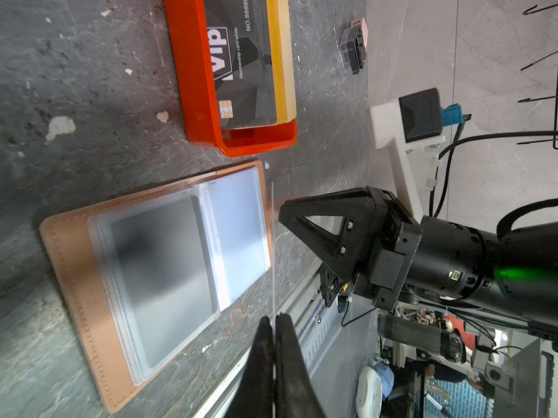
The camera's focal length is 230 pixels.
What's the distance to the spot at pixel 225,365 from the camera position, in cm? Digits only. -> 20.6
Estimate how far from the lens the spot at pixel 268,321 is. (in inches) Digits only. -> 3.7
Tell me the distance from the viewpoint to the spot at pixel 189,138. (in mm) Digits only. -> 156
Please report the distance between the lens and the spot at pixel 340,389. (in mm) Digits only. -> 483
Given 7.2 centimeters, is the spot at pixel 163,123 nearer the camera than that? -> No
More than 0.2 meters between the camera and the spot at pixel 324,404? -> Yes
